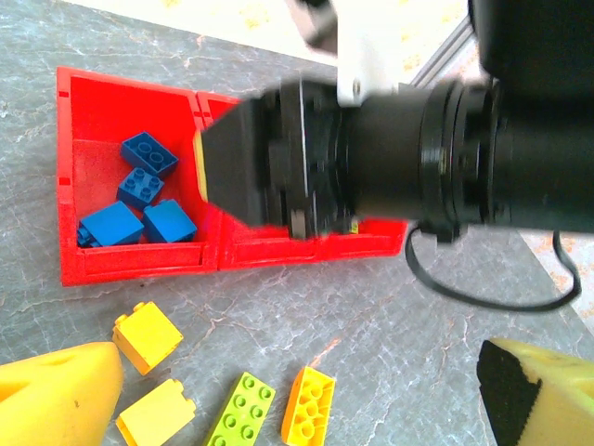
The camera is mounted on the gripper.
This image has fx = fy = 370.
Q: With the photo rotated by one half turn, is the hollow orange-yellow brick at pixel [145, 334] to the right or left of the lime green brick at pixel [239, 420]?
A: right
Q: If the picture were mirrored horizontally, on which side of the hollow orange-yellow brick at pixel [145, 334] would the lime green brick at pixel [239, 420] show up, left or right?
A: left
